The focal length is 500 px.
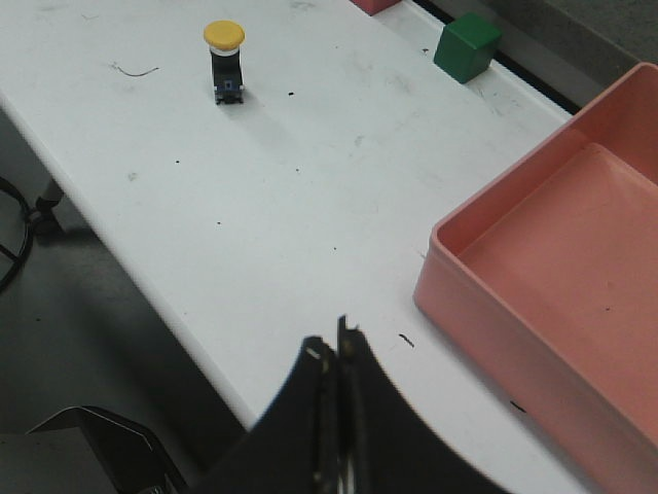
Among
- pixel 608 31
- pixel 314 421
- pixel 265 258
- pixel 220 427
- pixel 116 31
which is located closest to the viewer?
pixel 314 421

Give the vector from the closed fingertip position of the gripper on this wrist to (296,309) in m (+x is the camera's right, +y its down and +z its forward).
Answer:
(-0.027, 0.029, 0.302)

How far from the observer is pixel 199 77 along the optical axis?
0.547 metres

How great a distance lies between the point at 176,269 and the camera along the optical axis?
0.426 m

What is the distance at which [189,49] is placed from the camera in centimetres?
56.8

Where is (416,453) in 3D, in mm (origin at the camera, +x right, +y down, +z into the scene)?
(12, 29, 68)

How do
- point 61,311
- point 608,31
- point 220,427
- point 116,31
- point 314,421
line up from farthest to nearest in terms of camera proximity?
point 61,311
point 220,427
point 116,31
point 608,31
point 314,421

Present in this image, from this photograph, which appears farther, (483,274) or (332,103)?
(332,103)

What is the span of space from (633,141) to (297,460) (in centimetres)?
56.4

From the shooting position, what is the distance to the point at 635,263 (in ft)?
1.545

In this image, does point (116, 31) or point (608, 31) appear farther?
point (116, 31)

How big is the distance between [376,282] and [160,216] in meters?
0.200

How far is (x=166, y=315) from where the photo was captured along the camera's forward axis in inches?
16.11

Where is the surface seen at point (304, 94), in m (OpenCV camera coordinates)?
(-0.023, -0.153, 0.551)

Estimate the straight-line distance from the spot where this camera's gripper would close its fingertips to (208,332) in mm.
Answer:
303

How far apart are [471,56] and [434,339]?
0.316 metres

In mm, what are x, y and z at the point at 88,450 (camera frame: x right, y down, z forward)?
(-401, 364, 865)

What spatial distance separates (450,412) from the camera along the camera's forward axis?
38.6 centimetres

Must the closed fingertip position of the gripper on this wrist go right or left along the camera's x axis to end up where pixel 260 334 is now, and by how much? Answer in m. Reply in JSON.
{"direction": "left", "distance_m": 0.055}

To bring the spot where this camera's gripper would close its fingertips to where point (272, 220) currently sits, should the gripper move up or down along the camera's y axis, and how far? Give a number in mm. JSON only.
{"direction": "up", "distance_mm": 45}

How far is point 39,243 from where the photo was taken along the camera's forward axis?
1286 millimetres

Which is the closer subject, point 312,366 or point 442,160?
point 312,366

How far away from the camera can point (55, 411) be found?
1.083 meters

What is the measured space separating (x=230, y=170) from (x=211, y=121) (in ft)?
0.212

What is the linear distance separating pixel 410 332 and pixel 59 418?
2.671ft

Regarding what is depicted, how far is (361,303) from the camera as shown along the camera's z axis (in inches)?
16.86

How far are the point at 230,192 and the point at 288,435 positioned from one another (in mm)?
413
